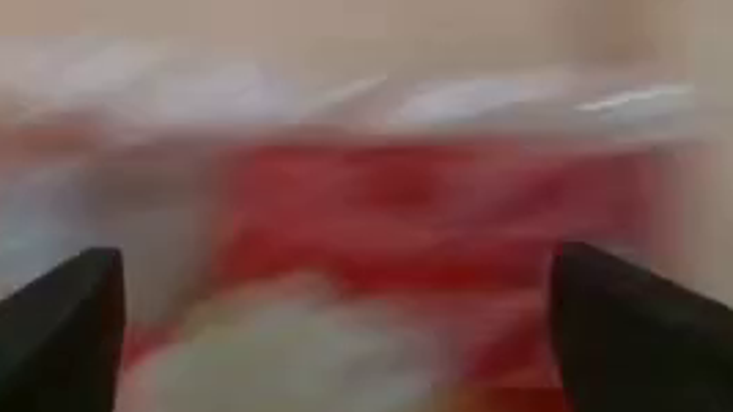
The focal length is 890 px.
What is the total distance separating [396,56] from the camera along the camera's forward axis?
13.7 cm

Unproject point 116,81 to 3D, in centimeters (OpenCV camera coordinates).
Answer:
(-4.1, -2.0, 14.0)

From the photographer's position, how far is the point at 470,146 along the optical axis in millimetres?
127

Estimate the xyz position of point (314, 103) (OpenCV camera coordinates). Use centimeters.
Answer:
(-0.8, -1.6, 13.8)

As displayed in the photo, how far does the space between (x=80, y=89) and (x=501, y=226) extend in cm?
7.0

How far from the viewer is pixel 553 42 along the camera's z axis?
0.136 m

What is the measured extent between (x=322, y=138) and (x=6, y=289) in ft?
0.188

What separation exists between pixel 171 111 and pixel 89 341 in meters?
0.058

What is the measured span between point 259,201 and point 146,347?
26mm

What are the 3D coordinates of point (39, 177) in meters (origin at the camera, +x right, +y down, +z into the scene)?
(-0.053, -0.005, 0.140)

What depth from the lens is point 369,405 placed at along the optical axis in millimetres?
122

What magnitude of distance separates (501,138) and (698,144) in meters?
0.028

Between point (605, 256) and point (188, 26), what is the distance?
74mm

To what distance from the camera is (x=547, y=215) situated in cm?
12.2

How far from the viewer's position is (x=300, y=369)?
0.406ft

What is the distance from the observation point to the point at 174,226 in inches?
5.00

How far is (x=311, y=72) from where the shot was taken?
5.43 inches

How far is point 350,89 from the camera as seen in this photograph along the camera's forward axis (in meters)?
0.137
